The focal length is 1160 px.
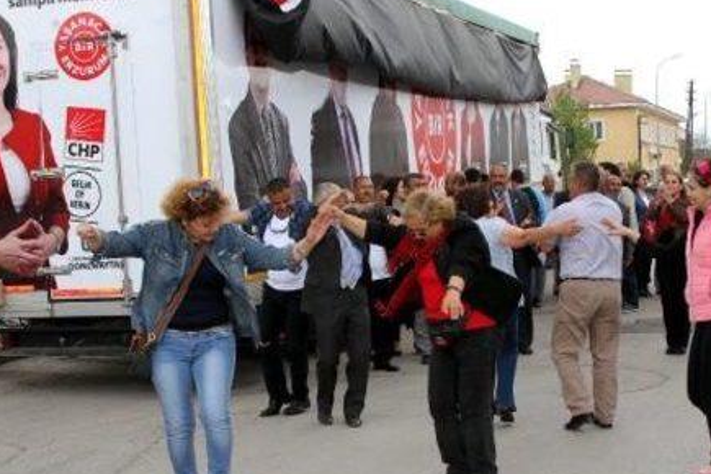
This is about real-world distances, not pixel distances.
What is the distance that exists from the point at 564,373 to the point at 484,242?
1.74 meters

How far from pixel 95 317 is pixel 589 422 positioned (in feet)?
12.6

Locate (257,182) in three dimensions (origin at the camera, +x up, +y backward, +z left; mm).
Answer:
(419, -8940, 749)

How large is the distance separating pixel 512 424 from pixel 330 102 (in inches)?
149

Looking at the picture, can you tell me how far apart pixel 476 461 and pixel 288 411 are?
2.72m

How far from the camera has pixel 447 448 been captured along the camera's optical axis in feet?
19.6

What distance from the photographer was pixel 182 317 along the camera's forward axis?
5615 millimetres

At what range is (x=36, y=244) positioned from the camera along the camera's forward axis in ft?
29.4

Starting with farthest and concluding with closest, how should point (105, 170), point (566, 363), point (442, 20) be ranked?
1. point (442, 20)
2. point (105, 170)
3. point (566, 363)

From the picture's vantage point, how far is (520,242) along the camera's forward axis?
6.67 meters

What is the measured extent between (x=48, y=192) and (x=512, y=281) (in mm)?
4226

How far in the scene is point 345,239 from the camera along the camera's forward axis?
8044 millimetres

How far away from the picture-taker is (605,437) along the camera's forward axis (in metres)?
7.17

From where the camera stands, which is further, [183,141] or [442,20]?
[442,20]

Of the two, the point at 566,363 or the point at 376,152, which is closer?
the point at 566,363

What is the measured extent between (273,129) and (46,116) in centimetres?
171

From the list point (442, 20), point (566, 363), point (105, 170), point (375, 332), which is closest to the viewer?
point (566, 363)

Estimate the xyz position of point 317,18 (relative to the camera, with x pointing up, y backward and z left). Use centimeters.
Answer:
(178, -951, 31)

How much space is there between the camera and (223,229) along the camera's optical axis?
5.73 metres

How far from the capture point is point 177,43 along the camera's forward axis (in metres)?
8.34

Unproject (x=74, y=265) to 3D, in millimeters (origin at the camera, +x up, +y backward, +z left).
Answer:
(-217, -8910, 2127)

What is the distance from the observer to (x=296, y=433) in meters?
7.68
